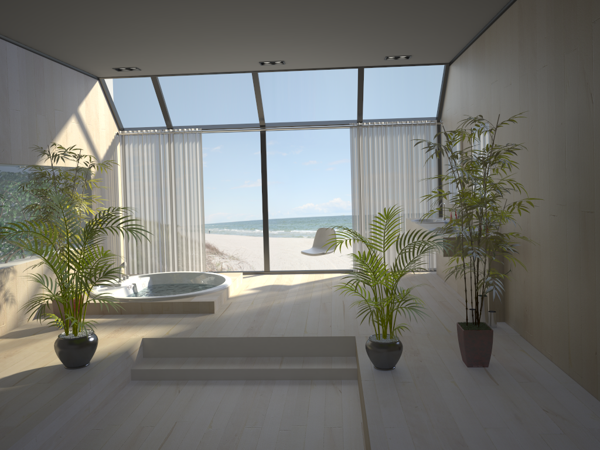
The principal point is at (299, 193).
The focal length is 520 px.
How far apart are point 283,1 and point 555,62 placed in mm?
2069

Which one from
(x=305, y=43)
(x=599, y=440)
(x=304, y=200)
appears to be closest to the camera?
(x=599, y=440)

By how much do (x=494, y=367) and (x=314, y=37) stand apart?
3416mm

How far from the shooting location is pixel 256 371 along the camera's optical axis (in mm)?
4147

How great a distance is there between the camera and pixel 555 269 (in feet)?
11.7

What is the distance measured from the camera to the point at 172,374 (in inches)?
165

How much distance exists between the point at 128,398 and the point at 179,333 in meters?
0.82

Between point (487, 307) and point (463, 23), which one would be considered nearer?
point (487, 307)

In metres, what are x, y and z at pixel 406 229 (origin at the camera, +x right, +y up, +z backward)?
(1.45, -0.49, -7.06)

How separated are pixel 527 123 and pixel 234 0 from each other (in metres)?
2.48

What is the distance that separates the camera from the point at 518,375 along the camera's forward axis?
3.42 m

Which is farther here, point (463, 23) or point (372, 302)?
point (463, 23)

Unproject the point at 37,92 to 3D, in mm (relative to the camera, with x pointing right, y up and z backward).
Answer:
(-2738, 1055, -5416)

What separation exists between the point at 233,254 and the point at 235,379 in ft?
44.1

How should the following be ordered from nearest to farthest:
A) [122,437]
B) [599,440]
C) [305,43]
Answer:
[599,440], [122,437], [305,43]

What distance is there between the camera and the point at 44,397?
3270 millimetres

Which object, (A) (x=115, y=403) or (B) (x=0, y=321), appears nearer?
(A) (x=115, y=403)

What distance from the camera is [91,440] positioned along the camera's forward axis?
3.24 metres

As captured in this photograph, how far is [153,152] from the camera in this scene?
7.39 meters

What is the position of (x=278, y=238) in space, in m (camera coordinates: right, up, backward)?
(-0.75, -1.53, -17.68)

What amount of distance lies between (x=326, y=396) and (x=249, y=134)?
14277mm

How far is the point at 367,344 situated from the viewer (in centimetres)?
359

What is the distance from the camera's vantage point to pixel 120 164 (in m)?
7.38
